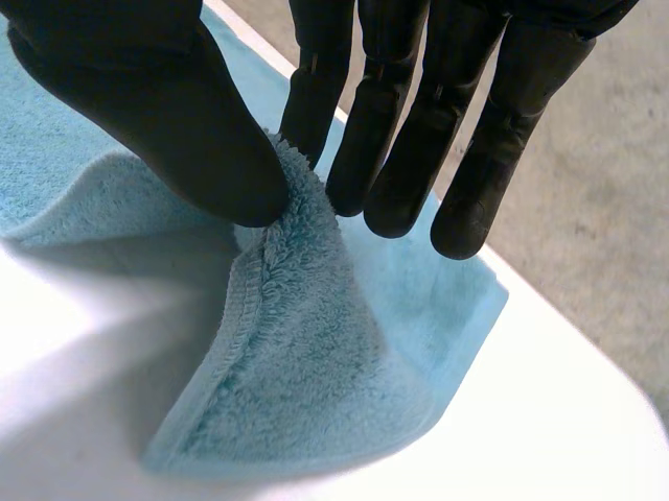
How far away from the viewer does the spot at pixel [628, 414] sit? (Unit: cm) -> roughly 48.2 centimetres
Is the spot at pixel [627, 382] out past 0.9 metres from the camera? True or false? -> false
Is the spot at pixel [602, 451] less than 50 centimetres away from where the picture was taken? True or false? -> true
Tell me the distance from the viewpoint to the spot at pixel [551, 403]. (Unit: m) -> roughly 0.383 metres
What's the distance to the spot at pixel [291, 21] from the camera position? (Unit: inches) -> roughly 28.1 inches
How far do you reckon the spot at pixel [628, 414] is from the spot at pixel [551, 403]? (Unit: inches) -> roughly 7.2 inches
